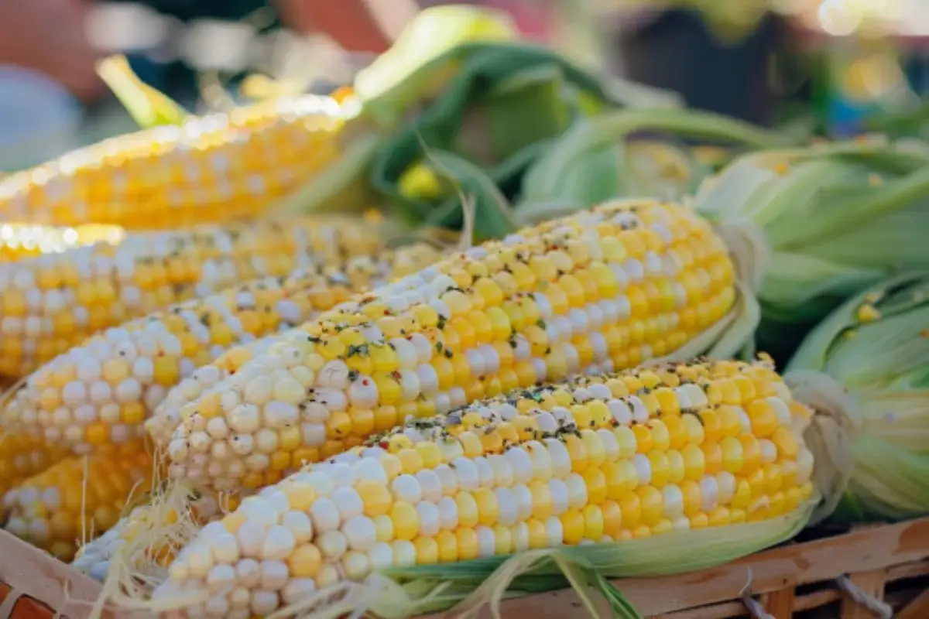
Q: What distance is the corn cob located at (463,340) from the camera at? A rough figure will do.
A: 420 millimetres
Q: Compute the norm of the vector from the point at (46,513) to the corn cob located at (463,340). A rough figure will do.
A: 132 millimetres
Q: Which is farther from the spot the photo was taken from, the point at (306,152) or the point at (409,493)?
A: The point at (306,152)
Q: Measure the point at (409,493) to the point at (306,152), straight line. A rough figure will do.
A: 219 millimetres
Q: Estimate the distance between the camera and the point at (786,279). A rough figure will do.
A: 497 millimetres
